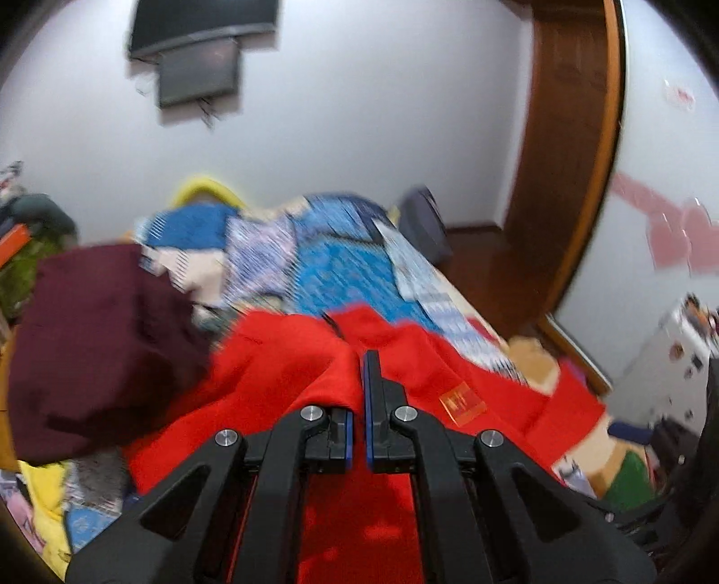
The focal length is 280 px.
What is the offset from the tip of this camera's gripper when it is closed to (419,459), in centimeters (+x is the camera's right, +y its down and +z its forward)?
(1.5, 0.7, -7.4)

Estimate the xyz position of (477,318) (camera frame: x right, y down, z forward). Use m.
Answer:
(0.249, 0.061, 0.543)

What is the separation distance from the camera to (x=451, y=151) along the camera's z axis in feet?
4.943

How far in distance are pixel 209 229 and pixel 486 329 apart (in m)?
0.641

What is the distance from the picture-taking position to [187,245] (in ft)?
1.629

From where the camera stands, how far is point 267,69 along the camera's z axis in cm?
89.9

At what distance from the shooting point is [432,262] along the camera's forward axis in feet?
4.797

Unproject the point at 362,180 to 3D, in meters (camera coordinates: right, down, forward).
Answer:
(0.016, -0.599, 1.438)

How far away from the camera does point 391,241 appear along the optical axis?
64.3 cm

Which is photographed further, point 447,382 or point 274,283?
point 274,283

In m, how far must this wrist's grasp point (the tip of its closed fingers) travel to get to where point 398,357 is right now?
0.216

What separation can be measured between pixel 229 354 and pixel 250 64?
4.150 feet

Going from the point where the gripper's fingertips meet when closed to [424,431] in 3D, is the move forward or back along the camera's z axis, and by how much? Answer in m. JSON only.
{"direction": "back", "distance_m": 0.065}

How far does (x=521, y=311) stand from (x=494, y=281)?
0.276 metres

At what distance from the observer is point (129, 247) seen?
226 millimetres

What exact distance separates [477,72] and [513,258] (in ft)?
4.319

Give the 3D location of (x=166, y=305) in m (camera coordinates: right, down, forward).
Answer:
(-0.192, 0.016, 0.225)

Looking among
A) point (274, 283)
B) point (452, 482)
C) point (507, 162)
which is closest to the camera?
point (452, 482)

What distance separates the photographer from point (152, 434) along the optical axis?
0.172 metres

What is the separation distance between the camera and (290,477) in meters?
0.049

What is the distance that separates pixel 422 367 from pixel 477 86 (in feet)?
5.855

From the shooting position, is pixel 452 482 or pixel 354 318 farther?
pixel 354 318

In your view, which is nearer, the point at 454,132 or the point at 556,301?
the point at 556,301

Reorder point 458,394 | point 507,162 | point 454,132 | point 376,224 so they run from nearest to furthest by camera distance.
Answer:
point 458,394 → point 376,224 → point 454,132 → point 507,162

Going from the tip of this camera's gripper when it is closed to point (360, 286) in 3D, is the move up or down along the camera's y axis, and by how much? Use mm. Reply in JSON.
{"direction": "up", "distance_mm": 41}

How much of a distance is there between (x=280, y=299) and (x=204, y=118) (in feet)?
3.599

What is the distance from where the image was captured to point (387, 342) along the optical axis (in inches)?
13.93
